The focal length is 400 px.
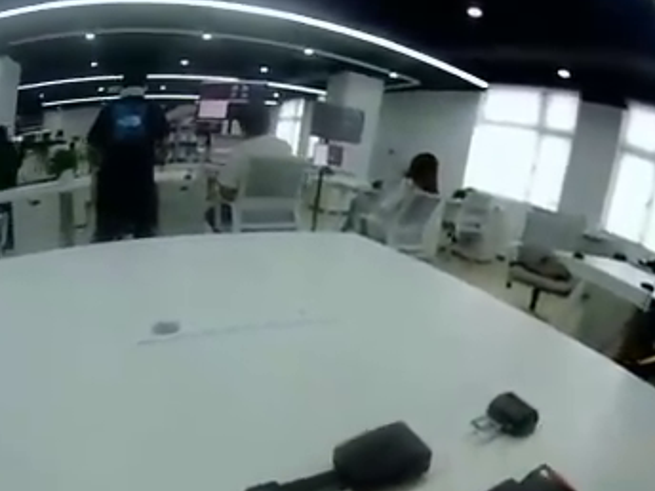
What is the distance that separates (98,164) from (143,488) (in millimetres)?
2622

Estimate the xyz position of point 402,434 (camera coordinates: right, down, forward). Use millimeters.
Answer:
(66, 162, 318)

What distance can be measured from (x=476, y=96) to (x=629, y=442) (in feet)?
20.111

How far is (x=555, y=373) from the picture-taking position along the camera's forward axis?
21.36 inches

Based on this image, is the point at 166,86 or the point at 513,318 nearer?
the point at 513,318

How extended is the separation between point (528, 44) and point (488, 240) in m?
2.622

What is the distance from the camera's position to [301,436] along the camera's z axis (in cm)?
34.3

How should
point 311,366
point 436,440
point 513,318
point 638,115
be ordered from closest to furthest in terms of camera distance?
point 436,440, point 311,366, point 513,318, point 638,115

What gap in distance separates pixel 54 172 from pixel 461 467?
3551 mm

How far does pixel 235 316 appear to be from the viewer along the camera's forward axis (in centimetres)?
60.0

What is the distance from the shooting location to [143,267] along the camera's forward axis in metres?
0.805

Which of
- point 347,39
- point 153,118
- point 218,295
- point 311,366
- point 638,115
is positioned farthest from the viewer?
point 347,39

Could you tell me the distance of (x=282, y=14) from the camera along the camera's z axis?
4360 millimetres

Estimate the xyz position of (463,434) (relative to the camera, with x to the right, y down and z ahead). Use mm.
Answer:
(143, 193, 370)

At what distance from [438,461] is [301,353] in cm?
23.7

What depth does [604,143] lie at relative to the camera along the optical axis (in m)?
4.076

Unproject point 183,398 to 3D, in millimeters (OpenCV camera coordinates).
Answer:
(-151, 150, 376)

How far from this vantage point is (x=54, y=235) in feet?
8.277

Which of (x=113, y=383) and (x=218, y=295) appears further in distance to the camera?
(x=218, y=295)

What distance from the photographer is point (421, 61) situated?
217.24 inches

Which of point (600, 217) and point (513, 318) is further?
point (600, 217)

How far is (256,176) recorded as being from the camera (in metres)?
2.544

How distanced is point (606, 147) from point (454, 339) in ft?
16.092
